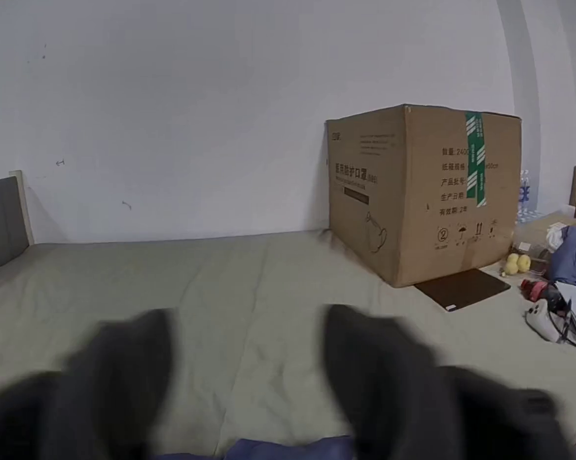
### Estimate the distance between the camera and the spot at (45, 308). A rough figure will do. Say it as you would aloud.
Five hundred sixty-four millimetres

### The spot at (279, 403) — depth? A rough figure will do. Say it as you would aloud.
Four hundred thirteen millimetres

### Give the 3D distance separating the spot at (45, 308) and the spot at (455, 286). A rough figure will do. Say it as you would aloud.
One thousand one hundred fifty-three millimetres

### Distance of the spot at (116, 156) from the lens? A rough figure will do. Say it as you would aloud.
One thousand thirty-one millimetres

